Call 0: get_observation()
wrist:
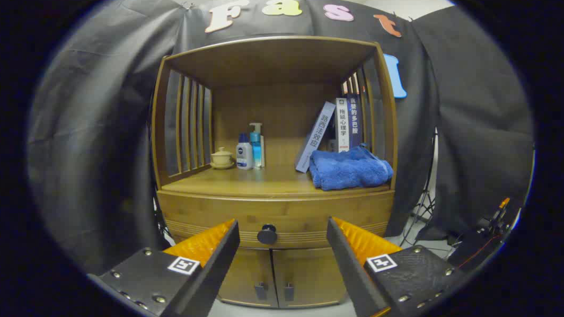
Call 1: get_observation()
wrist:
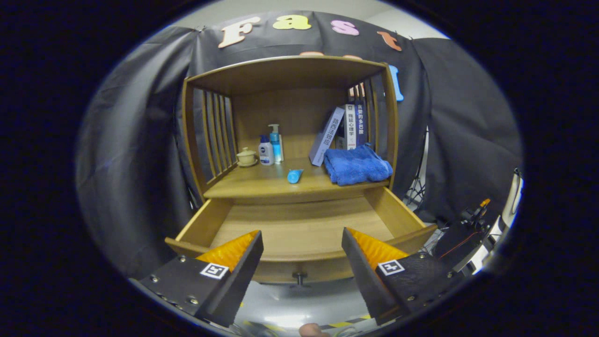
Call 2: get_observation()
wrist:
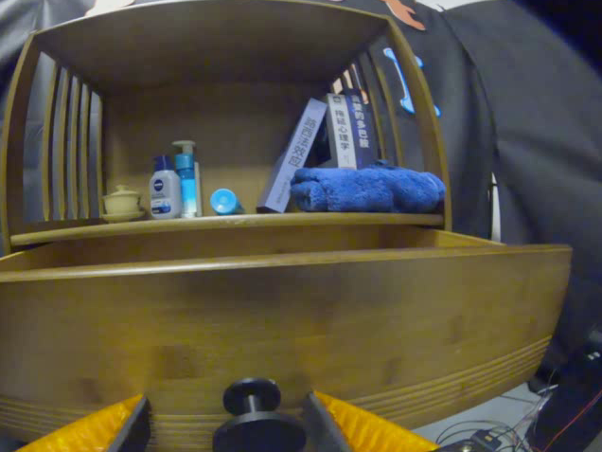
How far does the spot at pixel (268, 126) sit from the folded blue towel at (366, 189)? 421 millimeters
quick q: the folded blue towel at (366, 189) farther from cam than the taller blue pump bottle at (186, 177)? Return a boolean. false
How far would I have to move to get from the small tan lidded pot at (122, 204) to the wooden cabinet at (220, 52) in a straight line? 390 millimeters
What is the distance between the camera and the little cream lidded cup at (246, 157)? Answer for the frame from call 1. 584 millimeters
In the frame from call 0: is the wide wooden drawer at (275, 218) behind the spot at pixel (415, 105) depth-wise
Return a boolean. false
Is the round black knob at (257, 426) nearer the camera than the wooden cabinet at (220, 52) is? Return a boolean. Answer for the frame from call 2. true
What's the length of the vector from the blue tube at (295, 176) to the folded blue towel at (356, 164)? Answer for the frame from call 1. 167 millimeters
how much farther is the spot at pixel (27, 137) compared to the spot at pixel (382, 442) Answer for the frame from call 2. 470 millimeters
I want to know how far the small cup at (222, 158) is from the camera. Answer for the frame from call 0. 586 millimeters
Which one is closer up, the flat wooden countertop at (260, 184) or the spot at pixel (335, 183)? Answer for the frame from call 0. the spot at pixel (335, 183)
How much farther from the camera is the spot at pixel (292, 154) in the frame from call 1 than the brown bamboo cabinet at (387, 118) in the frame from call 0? 379 millimeters
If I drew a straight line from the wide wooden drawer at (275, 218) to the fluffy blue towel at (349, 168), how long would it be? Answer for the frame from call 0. 181 millimeters
